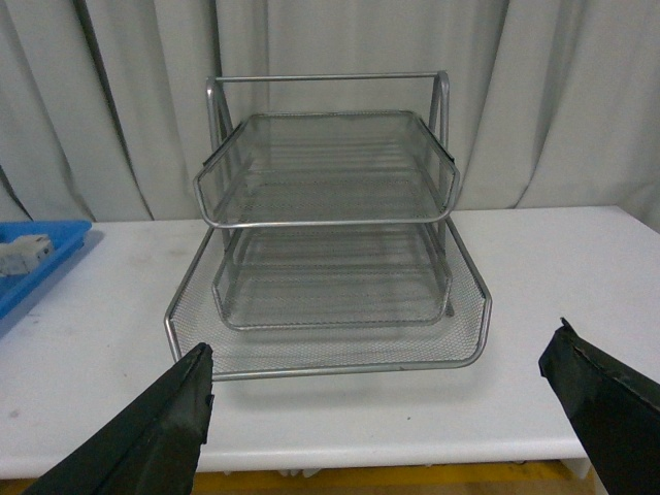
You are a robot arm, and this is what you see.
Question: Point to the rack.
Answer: (330, 175)

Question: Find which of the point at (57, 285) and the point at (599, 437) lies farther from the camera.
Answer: The point at (57, 285) is the more distant one.

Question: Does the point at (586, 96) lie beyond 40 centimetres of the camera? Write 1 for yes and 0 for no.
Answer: 1

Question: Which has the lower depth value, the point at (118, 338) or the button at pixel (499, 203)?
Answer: I can't find the button in this picture.

